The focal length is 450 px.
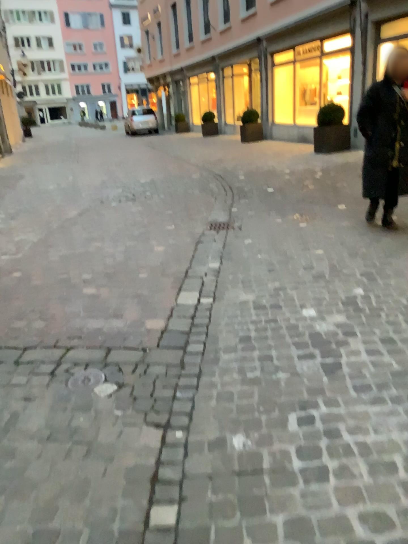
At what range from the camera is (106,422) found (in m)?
1.92

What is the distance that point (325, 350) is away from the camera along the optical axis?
230cm

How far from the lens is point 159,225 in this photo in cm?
491

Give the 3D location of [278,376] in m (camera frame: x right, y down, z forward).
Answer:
(0.36, 0.53, 2.14)

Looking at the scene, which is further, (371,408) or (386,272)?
(386,272)

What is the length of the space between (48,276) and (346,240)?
8.52ft

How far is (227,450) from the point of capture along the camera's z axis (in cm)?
172

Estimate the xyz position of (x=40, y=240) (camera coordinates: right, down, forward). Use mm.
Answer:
(-1734, -276, 4773)

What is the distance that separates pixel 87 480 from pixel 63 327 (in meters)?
1.32

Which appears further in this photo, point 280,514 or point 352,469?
point 352,469

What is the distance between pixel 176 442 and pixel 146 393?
373 mm

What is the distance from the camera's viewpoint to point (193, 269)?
362 centimetres

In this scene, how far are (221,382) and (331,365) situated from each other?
21.3 inches

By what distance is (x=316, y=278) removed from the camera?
10.6 feet

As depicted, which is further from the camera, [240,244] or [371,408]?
[240,244]

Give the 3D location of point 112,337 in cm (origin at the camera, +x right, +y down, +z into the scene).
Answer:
(-53, 42, 263)

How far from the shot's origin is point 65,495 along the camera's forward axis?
1558mm

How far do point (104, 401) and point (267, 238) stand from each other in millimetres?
2576

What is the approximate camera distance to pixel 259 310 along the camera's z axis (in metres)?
2.82

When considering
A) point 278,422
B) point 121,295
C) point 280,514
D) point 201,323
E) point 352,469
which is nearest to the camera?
point 280,514

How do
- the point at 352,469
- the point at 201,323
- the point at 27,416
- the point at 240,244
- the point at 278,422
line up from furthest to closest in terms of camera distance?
the point at 240,244 → the point at 201,323 → the point at 27,416 → the point at 278,422 → the point at 352,469

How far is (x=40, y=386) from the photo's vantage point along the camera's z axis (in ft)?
7.19

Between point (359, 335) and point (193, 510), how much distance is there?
1.35 m
